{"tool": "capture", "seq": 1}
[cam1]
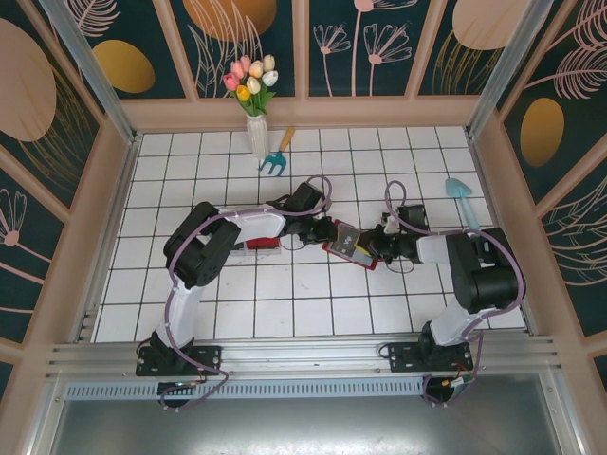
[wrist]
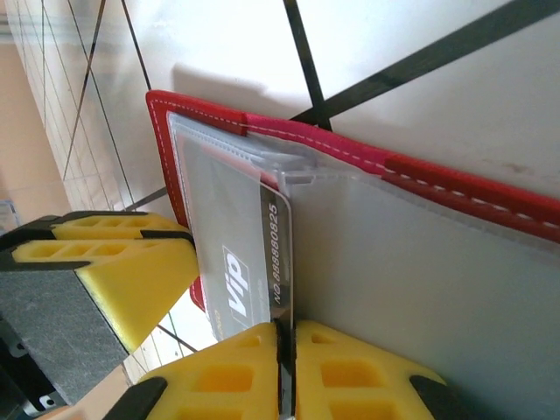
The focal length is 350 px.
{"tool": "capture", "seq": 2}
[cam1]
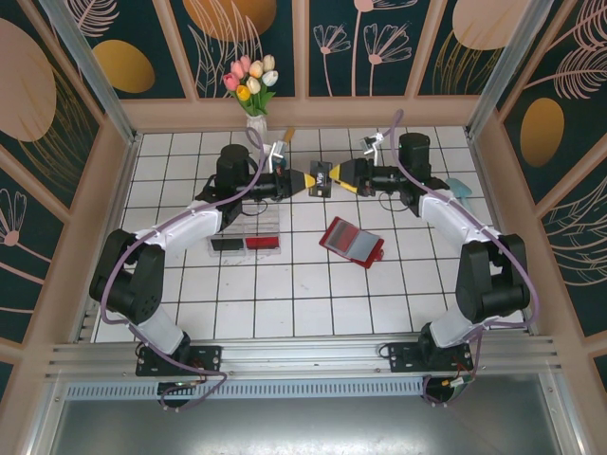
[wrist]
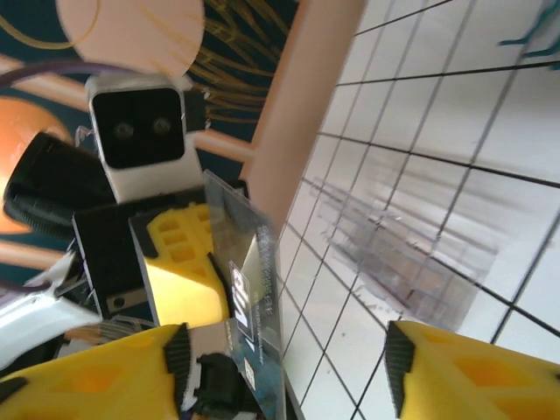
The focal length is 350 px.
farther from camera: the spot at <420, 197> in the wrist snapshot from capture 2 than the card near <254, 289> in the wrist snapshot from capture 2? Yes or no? Yes
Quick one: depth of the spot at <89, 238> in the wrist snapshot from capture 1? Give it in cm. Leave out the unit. 14.3
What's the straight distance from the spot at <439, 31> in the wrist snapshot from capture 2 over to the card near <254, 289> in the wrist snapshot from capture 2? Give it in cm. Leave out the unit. 47.5
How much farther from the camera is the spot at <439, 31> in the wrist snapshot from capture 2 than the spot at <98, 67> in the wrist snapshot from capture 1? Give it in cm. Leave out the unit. 22.6
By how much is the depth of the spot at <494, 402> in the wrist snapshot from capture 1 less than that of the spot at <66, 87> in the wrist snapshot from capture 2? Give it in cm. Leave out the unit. 56.7
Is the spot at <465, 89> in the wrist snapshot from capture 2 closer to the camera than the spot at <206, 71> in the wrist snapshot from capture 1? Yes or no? No
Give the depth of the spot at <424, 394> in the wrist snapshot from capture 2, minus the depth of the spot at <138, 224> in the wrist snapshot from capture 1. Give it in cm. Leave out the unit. -8.2
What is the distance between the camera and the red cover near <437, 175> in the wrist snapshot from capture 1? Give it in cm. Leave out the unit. 5.6
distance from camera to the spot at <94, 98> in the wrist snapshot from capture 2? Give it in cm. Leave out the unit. 15.7
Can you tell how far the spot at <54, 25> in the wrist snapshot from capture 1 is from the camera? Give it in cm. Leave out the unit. 29.2
